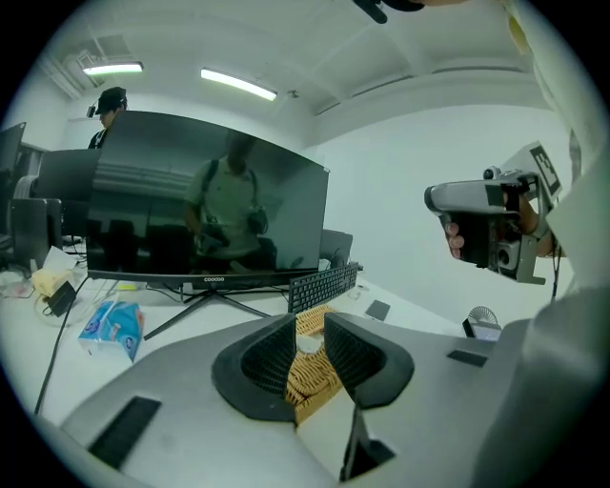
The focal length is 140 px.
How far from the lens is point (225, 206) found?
0.934 feet

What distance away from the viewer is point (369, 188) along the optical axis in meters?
1.575

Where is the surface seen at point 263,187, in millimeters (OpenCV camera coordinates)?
(-107, -135, 330)

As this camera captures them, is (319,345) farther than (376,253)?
No

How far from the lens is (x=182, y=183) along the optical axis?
22.4 cm

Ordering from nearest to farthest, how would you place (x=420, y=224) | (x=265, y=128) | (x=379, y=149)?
(x=420, y=224)
(x=379, y=149)
(x=265, y=128)

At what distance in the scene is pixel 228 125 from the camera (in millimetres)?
1939

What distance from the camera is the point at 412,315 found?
0.462m

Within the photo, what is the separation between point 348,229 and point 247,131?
2536 millimetres

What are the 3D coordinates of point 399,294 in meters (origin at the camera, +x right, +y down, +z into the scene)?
(0.900, 0.504, 1.216)

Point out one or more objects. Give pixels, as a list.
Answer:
- box (310, 378)

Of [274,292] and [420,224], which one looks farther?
[420,224]

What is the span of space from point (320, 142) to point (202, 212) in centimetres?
299.0

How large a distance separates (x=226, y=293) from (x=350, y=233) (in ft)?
5.218

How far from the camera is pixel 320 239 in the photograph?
0.466m

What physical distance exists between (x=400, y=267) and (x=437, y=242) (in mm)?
412

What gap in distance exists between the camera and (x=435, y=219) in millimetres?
1012

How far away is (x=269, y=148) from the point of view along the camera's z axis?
0.323m
